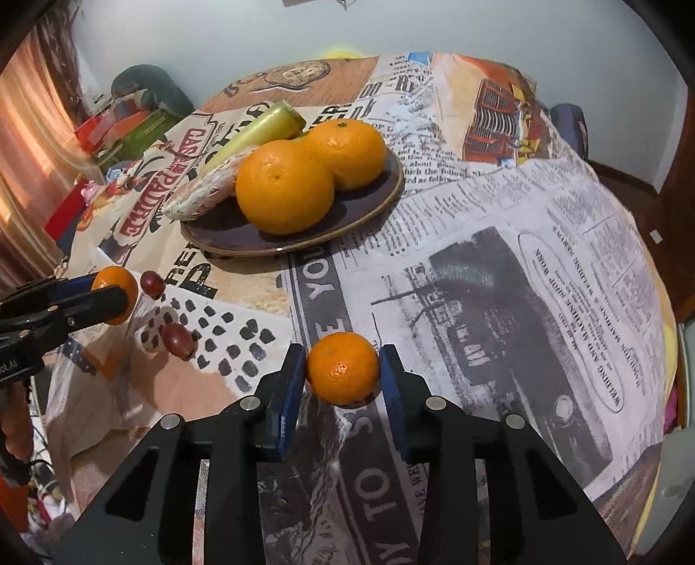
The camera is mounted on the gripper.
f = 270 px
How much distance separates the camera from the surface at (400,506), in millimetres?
90 mm.
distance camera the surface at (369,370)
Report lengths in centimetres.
About 11.0 cm.
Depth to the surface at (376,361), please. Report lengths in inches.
Close to 4.5 in.
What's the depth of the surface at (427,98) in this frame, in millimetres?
273 mm, roughly.
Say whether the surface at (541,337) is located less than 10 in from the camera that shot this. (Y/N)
Y
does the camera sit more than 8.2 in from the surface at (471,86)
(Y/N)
Y
